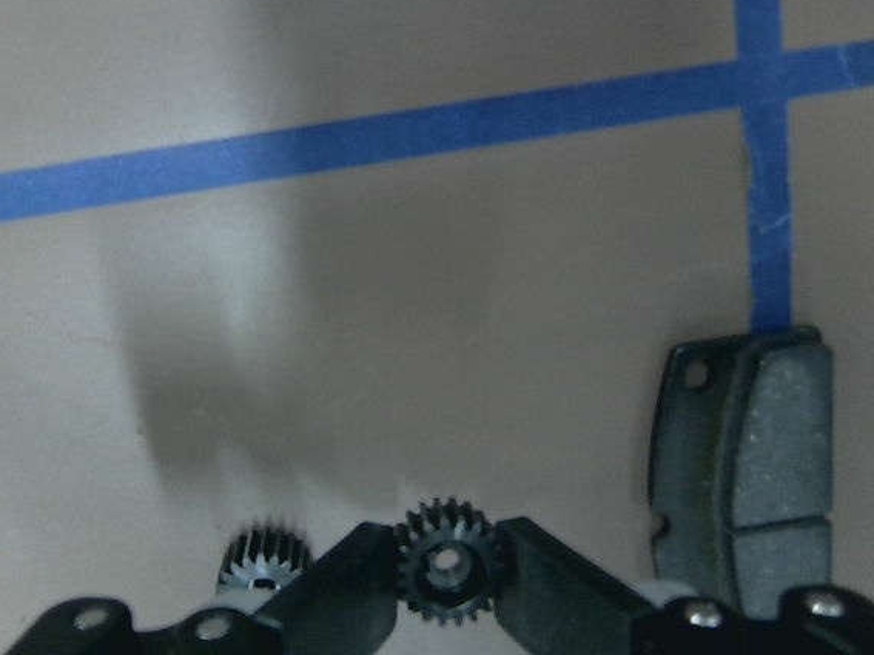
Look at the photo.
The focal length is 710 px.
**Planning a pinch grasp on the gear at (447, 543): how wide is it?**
1.8 centimeters wide.

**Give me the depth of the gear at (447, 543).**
13.4 centimeters, roughly.

